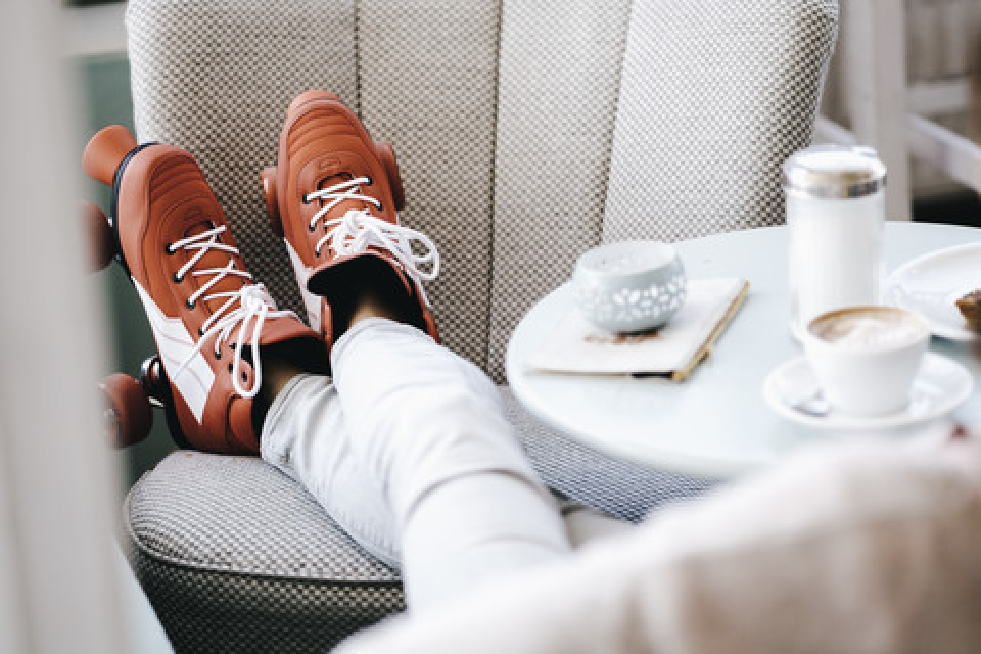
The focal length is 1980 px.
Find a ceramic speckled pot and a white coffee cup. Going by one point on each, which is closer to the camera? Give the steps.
Ceramic speckled pot: pixel (630, 285), depth ~ 148.0 cm
White coffee cup: pixel (867, 356), depth ~ 130.2 cm
Comparison: 130.2 < 148.0
Closer to the camera: white coffee cup
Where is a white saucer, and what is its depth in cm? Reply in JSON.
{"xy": [920, 409], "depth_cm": 134.0}
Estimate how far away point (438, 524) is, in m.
1.31
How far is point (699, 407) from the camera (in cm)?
142.2
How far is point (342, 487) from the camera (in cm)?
162.7
